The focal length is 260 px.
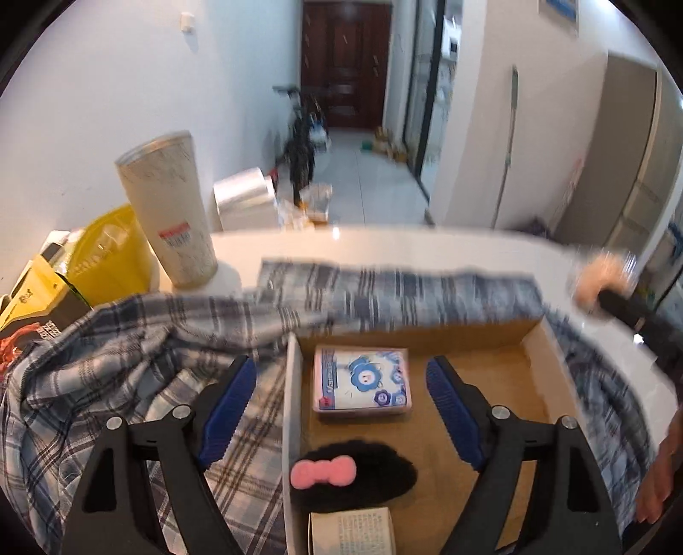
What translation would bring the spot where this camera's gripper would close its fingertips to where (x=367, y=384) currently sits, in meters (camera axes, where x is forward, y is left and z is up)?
(0.051, -0.019, -0.035)

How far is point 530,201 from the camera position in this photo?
1267 mm

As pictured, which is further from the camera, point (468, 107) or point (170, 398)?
point (468, 107)

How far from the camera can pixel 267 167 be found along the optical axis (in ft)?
6.72

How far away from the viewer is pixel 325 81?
2.82 m

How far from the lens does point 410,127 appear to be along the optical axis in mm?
2317

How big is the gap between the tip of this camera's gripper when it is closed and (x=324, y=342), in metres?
0.07

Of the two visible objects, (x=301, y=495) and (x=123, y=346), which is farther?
(x=123, y=346)

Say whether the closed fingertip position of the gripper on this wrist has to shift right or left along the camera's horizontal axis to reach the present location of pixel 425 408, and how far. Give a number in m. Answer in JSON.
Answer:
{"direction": "right", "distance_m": 0.069}

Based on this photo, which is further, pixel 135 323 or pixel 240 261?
pixel 240 261

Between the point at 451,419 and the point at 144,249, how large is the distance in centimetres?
35.9

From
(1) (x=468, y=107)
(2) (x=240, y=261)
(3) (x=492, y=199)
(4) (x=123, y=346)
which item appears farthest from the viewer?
(3) (x=492, y=199)

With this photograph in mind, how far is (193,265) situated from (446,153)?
1.55 m

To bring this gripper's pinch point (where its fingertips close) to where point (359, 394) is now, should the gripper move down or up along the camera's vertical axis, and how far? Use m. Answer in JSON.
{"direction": "down", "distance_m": 0.041}

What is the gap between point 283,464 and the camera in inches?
4.94

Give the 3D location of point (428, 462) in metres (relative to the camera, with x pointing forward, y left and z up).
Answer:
(0.161, -0.067, -0.134)

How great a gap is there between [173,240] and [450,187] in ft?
4.83

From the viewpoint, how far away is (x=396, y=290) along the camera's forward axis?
285mm

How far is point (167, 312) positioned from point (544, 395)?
371 mm

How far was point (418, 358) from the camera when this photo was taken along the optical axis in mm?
222

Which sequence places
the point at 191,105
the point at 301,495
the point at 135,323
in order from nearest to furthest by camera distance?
the point at 301,495
the point at 135,323
the point at 191,105

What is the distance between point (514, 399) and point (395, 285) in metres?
0.18

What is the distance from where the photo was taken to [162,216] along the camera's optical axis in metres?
0.20

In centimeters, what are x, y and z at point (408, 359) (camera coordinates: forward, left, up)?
(22.1, -5.9, -6.3)

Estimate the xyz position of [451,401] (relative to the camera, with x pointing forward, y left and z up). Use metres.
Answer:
(0.083, -0.040, -0.041)

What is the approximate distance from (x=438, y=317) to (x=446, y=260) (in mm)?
106

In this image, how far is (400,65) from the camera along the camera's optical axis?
2228mm
